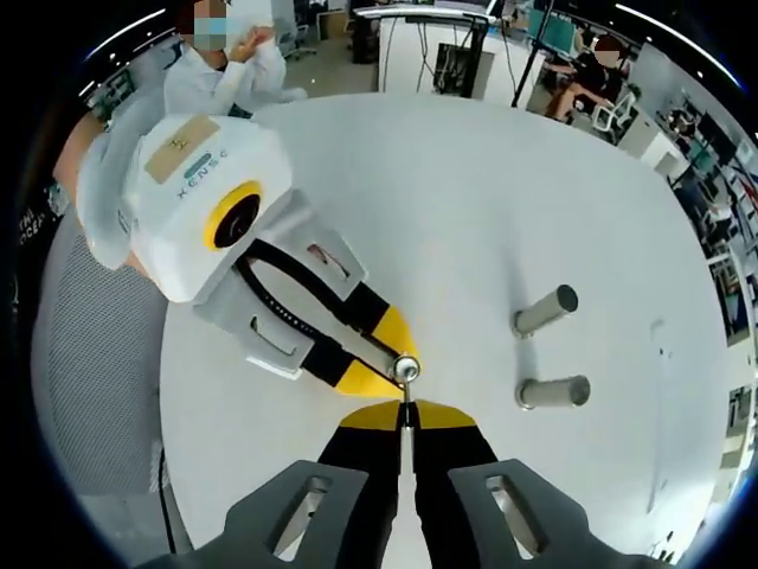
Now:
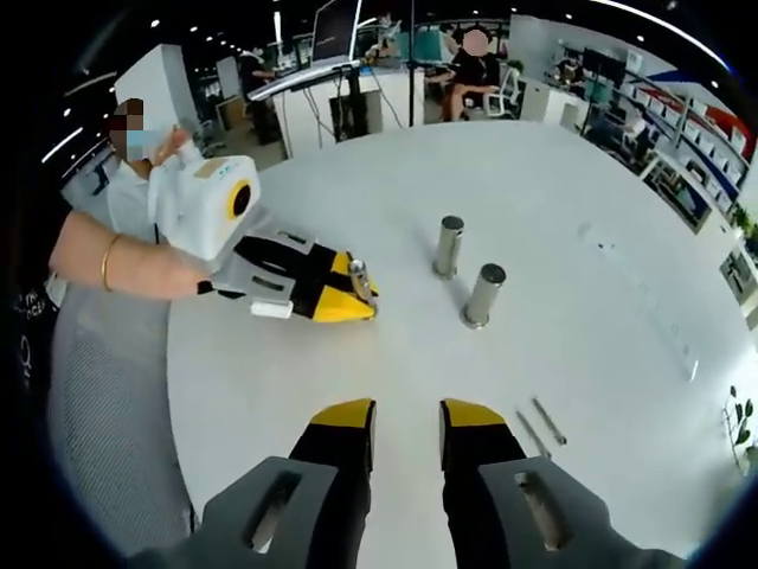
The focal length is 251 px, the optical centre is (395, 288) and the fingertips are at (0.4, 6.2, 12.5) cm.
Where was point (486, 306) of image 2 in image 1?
[550, 402]
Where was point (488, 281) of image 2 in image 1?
[571, 400]
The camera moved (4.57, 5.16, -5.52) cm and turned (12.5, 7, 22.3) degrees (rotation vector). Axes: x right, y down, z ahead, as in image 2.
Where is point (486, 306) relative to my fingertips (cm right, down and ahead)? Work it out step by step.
In image 1: (550, 402)
Lens distortion: too large to triangulate
Estimated depth ≈ 18.8 cm
Right of the camera ≈ 7.2 cm
Down from the camera ≈ 1.4 cm
From the fingertips = (right, down, depth) - fingertips = (7.2, 1.4, 18.8) - (0.4, 6.2, 12.5) = (6.8, -4.8, 6.3) cm
Between the fingers? no
